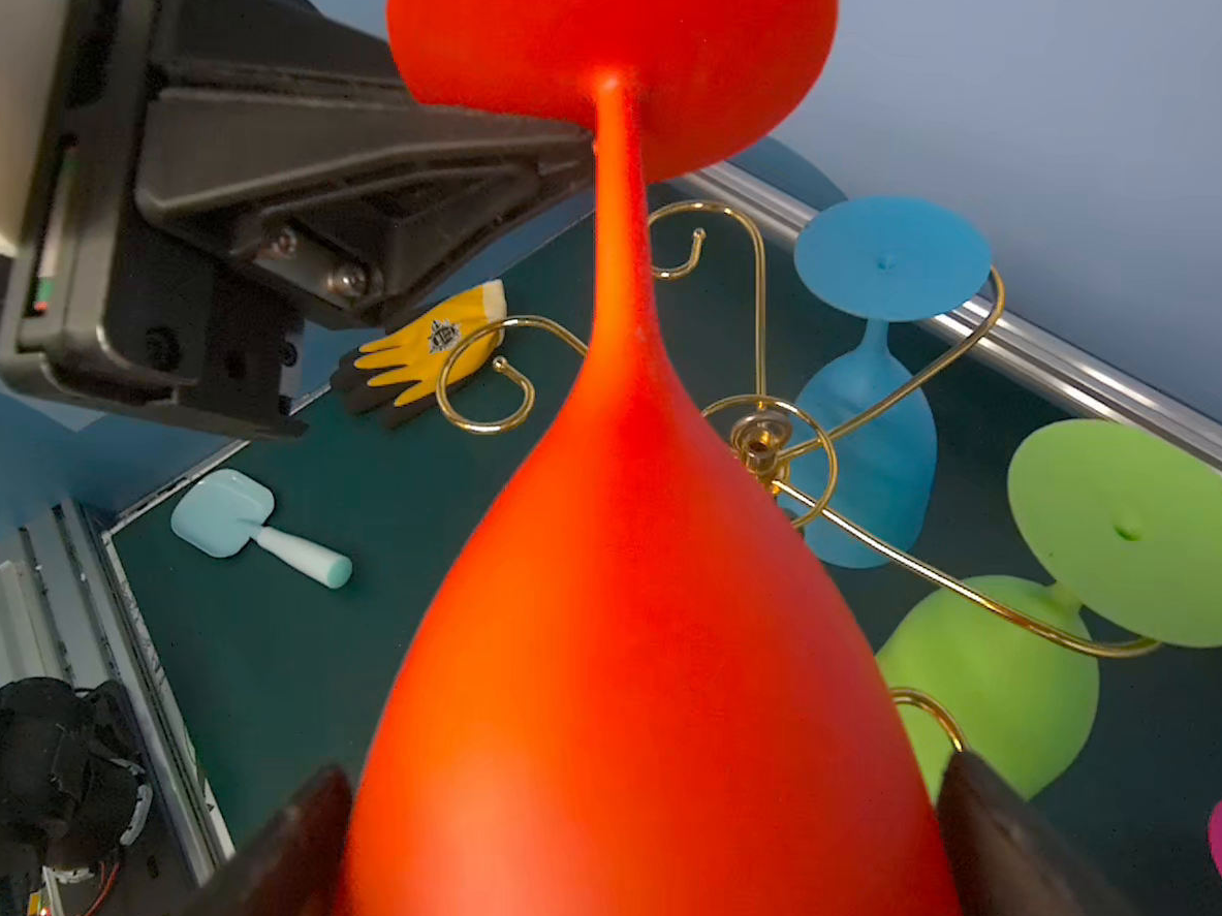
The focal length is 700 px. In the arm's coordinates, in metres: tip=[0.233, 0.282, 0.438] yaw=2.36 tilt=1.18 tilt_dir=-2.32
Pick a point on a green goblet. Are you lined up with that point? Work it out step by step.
Green goblet: pixel (1135, 529)
Where the gripper would land if it went straight down: (624, 796)
Gap right in the image ≈ 0.151 m
Gap up in the image ≈ 0.088 m
Image right, in the arm's axes = (cos(yaw), sin(yaw)) = (cos(2.36), sin(2.36)) = (-0.710, 0.704)
Image up, in the arm's axes = (-sin(yaw), cos(yaw)) = (-0.704, -0.710)
Move = gap right × image right + gap up × image up = 0.151 × (-0.710, 0.704) + 0.088 × (-0.704, -0.710) = (-0.169, 0.044) m
New position = tip + move = (0.233, 0.282) + (-0.169, 0.044) = (0.064, 0.326) m
Distance to move = √((-0.169)² + 0.044²) = 0.175 m
Lined up (within 0.02 m)? 0.175 ≥ 0.02, so no
